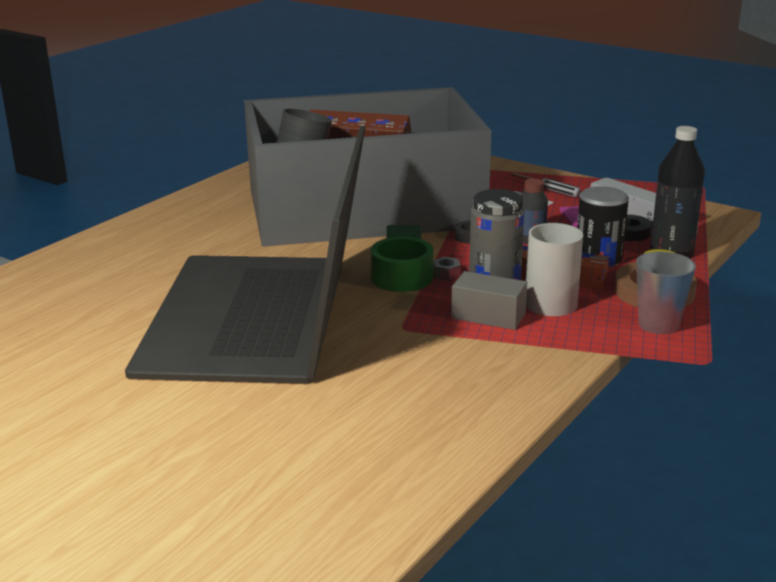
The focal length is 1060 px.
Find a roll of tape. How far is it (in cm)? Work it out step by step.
Pixel: (402, 270)
Endpoints: (370, 264), (433, 264)
Span in pixels = 433 - 370 = 63 px
True span ~ 9.2 cm
Depth = focal length * true span / span in pixels = 1060 * 9.2 / 63 = 154.8 cm
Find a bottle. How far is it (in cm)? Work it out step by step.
Pixel: (678, 196)
Endpoints: (656, 188), (702, 194)
Span in pixels = sqrt((702 - 656)**2 + (194 - 188)**2) = 46 px
True span ~ 6.9 cm
Depth = focal length * true span / span in pixels = 1060 * 6.9 / 46 = 159.0 cm
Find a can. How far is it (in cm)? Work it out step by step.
Pixel: (603, 222)
Endpoints: (598, 254), (605, 186)
Span in pixels = sqrt((605 - 598)**2 + (254 - 186)**2) = 68 px
True span ~ 10.4 cm
Depth = focal length * true span / span in pixels = 1060 * 10.4 / 68 = 162.1 cm
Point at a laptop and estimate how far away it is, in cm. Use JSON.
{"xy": [248, 312], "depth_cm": 149.1}
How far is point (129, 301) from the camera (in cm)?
155.5
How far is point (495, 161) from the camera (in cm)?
208.3
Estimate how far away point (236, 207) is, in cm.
187.9
